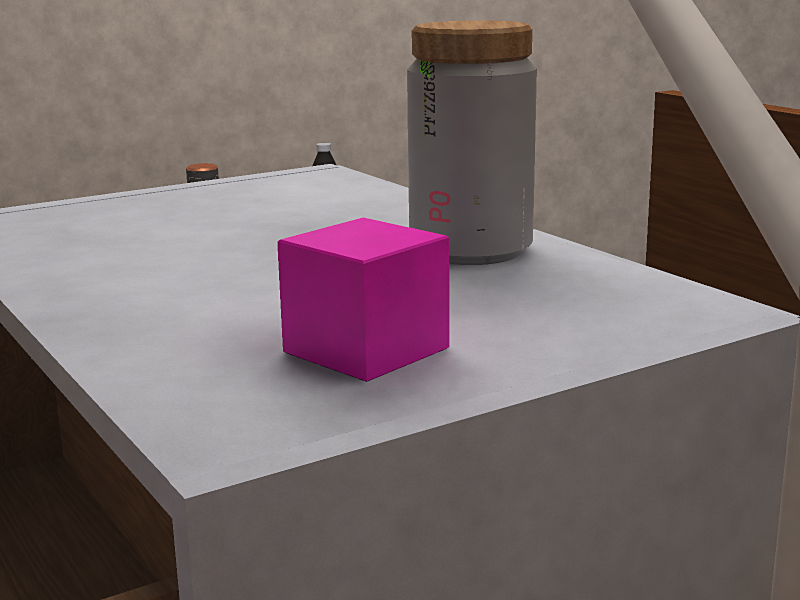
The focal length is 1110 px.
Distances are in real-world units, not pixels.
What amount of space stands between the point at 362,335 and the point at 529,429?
0.217 ft

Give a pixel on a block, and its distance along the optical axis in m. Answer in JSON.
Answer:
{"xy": [364, 296], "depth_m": 0.380}

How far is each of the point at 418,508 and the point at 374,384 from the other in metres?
0.051

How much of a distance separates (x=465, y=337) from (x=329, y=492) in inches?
4.53

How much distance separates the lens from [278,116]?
3.054 m

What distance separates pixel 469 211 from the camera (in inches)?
20.17

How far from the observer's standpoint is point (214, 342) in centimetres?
43.2

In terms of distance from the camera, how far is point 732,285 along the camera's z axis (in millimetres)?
897

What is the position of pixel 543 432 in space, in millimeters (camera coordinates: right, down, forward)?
(49, 46, 380)

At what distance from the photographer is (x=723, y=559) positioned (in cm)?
45.5

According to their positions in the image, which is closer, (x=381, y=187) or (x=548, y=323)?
(x=548, y=323)

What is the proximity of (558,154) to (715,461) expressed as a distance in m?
2.862

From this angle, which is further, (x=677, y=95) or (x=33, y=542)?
(x=677, y=95)

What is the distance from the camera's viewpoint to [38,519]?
609mm

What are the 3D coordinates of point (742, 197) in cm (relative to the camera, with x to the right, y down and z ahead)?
(7.0, -2.1, 22.5)

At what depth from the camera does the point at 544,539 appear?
39.4cm

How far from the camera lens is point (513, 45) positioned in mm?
497
